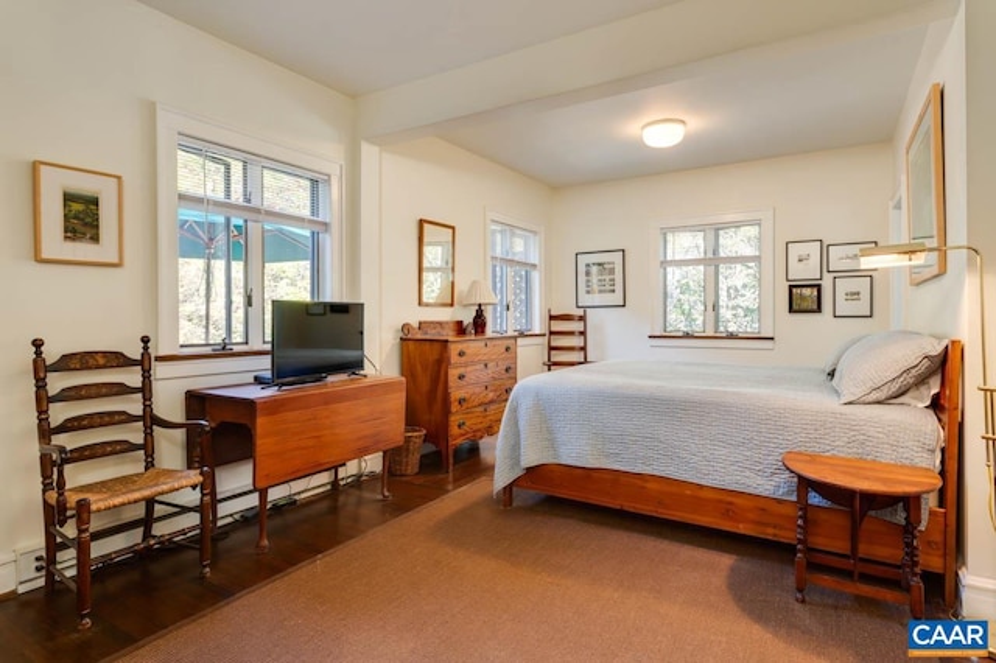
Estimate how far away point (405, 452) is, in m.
3.77
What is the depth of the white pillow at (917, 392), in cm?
220.1
